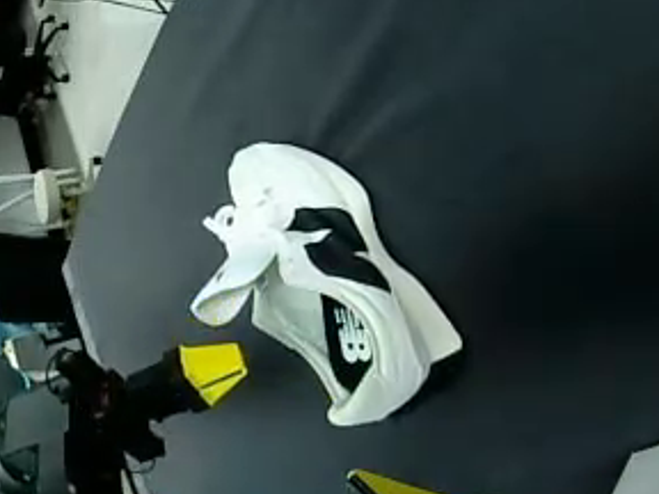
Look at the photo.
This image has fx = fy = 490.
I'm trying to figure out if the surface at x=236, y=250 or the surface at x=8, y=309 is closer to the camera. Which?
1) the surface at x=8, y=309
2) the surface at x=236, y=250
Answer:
2) the surface at x=236, y=250
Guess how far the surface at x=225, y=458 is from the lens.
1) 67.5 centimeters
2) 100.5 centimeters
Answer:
1) 67.5 centimeters
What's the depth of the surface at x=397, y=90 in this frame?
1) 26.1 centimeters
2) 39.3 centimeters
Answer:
2) 39.3 centimeters
